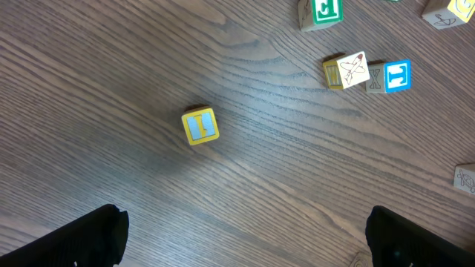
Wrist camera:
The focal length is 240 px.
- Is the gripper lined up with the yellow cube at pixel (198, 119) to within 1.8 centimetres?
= No.
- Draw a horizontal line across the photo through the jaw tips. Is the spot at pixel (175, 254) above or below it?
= Below.
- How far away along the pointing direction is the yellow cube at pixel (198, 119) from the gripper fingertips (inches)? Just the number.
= 5.4
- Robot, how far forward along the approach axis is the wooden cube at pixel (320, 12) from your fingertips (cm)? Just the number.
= 18.0
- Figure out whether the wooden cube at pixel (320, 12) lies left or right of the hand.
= right
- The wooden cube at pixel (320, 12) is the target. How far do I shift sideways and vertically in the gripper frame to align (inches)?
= 3.0 right / 3.0 up
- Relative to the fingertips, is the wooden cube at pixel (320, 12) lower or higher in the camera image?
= Higher.
